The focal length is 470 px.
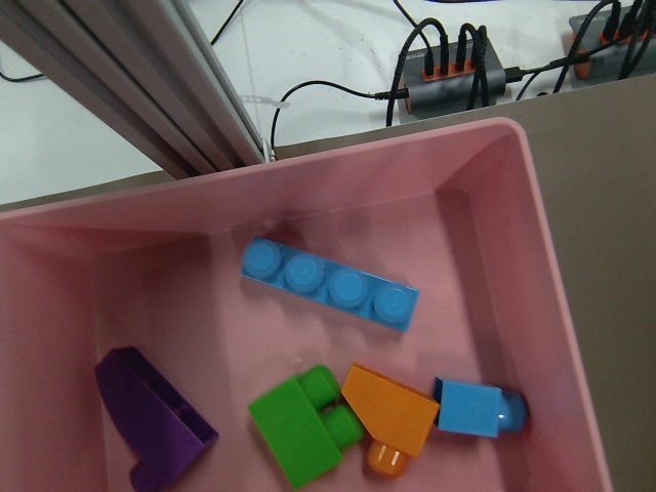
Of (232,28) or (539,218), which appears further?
(232,28)

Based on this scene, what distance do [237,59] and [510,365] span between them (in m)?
0.41

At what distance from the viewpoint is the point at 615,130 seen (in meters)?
0.36

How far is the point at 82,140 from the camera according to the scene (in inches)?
20.45

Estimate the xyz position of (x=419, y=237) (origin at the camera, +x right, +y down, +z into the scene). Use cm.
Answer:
(6.9, -0.5, 36.1)

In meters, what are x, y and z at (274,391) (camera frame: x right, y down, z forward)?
(-0.037, 0.100, 0.322)

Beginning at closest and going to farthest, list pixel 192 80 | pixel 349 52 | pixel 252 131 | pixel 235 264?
pixel 192 80
pixel 252 131
pixel 235 264
pixel 349 52

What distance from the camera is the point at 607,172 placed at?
0.36 m

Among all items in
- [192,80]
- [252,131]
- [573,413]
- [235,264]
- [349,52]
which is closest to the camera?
[192,80]

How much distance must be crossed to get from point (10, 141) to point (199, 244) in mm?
318

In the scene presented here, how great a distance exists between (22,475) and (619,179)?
446mm

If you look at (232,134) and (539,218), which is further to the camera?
(232,134)

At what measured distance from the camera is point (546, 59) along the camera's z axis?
0.49m

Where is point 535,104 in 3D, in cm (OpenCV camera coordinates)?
(16.2, -11.0, 37.2)

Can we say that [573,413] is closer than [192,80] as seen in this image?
No

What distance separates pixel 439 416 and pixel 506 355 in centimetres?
7.1

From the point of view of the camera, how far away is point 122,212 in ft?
0.99

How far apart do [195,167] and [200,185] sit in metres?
0.04

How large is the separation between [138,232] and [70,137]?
25.5cm

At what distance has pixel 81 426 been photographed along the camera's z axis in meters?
0.33

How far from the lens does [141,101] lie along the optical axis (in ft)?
0.74

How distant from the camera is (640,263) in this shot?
1.136 ft

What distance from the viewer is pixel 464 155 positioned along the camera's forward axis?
304mm
